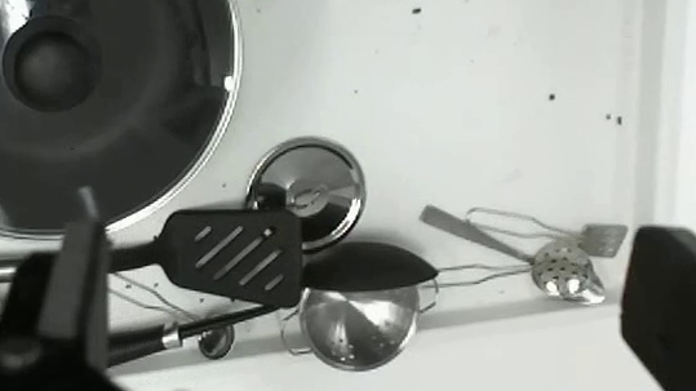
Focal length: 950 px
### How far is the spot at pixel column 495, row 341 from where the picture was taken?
0.863 meters

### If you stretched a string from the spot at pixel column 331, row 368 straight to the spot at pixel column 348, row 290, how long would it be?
0.128 meters

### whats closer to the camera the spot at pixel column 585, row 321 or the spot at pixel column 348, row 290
the spot at pixel column 348, row 290

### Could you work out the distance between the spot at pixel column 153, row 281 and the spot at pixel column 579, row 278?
0.363 meters

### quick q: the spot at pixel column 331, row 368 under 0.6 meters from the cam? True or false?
false

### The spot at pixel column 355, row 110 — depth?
0.763 meters

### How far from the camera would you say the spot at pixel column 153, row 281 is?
0.751 meters

